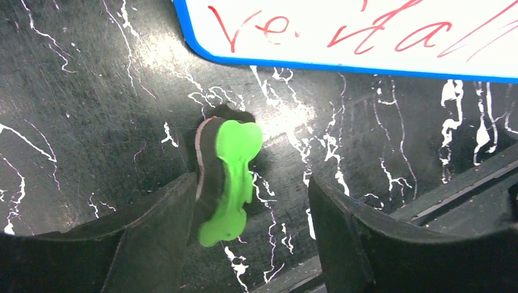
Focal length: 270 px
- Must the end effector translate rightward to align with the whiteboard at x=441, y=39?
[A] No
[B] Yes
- [B] Yes
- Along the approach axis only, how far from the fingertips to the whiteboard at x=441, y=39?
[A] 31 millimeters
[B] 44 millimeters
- [B] 44 millimeters
